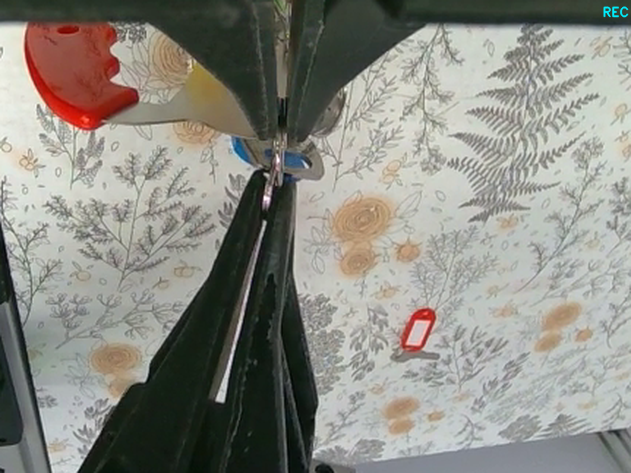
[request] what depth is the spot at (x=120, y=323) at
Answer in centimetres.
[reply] 41.2 cm
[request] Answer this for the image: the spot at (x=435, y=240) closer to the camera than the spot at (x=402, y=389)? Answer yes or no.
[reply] Yes
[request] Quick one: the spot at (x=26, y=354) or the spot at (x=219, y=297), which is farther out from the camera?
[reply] The spot at (x=26, y=354)
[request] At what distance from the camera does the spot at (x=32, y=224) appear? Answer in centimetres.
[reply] 33.4 cm
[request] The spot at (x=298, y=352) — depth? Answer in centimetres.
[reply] 17.2 cm
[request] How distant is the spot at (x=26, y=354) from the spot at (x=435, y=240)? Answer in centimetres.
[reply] 31.7 cm
